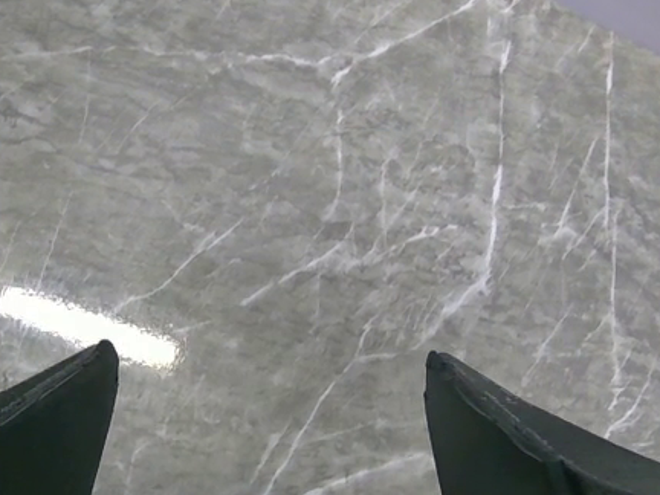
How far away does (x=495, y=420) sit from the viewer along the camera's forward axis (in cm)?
9.9

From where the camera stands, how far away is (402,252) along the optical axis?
42.5 centimetres

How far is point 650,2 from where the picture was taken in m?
0.51

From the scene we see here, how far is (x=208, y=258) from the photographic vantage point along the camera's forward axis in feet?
1.25

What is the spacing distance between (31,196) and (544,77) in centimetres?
40.0

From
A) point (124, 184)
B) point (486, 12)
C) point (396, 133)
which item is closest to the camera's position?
point (124, 184)

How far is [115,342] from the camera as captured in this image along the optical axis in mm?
351

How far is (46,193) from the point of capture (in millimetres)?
361

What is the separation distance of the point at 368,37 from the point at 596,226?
0.23 metres

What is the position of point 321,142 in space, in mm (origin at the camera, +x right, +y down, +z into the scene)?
(-7, -73, 428)

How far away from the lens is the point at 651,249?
495 millimetres

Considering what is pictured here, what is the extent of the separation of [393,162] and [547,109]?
0.15m

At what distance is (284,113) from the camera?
42.5cm

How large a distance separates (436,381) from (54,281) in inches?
11.11

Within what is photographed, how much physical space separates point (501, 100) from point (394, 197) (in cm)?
13.0

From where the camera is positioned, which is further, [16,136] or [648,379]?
[648,379]

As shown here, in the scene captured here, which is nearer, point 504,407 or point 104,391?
point 504,407

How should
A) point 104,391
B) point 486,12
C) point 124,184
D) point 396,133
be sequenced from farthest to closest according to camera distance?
point 486,12, point 396,133, point 124,184, point 104,391

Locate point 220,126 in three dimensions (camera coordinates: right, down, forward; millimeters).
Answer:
(-74, -82, 408)

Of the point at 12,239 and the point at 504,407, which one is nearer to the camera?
the point at 504,407

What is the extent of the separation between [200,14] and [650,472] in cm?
41.8

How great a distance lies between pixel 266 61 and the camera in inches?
16.96

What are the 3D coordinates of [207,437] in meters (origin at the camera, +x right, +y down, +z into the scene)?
(-0.075, 0.116, 0.353)
